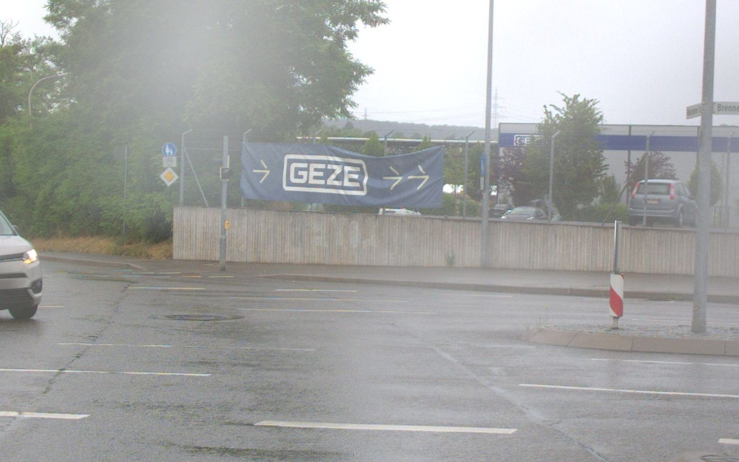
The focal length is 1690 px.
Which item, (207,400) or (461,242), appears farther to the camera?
(461,242)

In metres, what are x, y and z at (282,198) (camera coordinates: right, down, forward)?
(-2.29, -0.87, 44.58)

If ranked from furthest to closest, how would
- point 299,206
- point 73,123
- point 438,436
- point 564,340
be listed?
1. point 73,123
2. point 299,206
3. point 564,340
4. point 438,436

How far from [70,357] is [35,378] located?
7.60 ft

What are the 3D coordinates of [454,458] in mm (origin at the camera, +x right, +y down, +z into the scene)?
(515, 1368, 10233)

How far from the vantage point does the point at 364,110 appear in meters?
49.6

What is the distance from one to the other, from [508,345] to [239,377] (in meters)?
4.76

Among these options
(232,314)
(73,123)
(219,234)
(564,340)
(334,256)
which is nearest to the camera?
(564,340)

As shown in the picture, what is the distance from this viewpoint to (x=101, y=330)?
20.8m

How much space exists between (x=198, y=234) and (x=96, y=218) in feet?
64.1

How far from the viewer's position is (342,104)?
4877 cm

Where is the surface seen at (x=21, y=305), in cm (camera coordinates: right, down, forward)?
(-473, 100, 2296)

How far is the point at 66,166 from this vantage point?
7034 cm

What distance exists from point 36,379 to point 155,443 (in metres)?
4.33

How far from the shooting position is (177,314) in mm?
24061

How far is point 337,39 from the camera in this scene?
48633 mm

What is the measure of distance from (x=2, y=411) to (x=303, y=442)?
2910 mm

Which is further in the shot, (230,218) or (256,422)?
(230,218)

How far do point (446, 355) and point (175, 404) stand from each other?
5297 millimetres

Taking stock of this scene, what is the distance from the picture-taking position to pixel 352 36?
5137cm

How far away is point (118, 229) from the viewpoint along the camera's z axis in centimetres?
6270

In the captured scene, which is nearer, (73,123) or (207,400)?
(207,400)

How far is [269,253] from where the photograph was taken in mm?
44863
